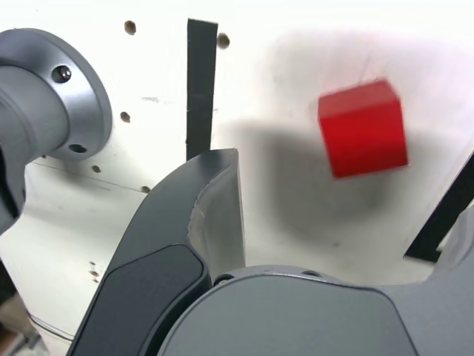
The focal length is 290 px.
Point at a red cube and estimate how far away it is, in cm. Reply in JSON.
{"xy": [361, 120], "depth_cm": 14.6}
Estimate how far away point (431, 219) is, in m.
0.211
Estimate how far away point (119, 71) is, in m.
0.210
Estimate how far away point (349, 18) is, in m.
0.159
